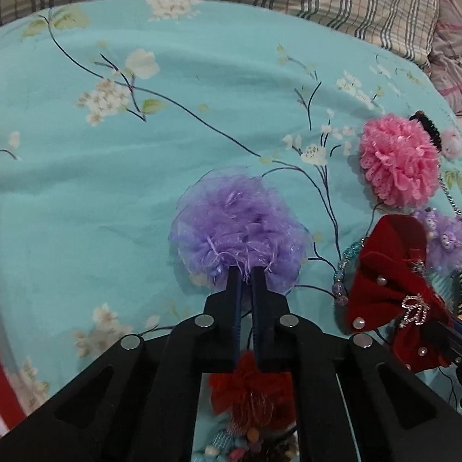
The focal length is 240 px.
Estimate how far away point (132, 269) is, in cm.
13.1
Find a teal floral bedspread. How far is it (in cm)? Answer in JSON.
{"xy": [274, 94], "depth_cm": 19.3}
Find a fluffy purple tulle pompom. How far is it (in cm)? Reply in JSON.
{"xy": [231, 221], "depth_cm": 13.2}
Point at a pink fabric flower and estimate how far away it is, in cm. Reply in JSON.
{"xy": [399, 161], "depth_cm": 16.0}
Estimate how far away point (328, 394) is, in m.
0.046
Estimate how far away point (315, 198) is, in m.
0.174
